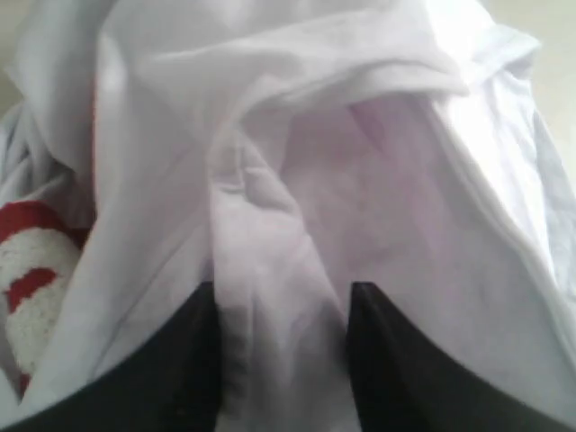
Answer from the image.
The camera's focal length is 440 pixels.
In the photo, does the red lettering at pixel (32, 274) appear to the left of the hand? yep
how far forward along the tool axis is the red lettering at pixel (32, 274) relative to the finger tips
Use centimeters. 2.1 centimeters
